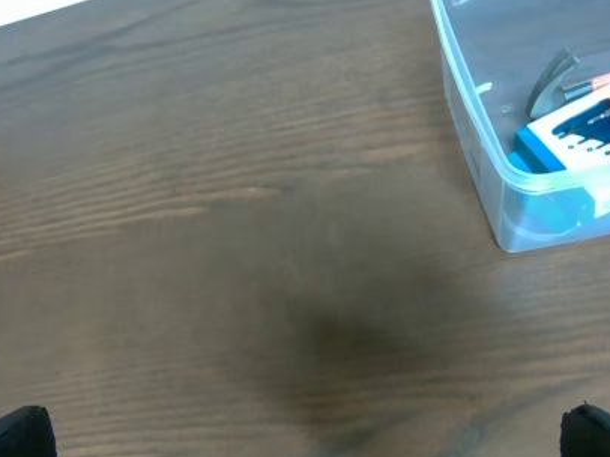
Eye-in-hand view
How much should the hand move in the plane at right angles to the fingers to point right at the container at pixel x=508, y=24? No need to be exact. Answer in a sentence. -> For a straight-on approach to the container, shift the end effector 6 in right and 3 in up.
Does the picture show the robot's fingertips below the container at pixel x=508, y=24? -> Yes.
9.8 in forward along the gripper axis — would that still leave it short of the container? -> Yes.
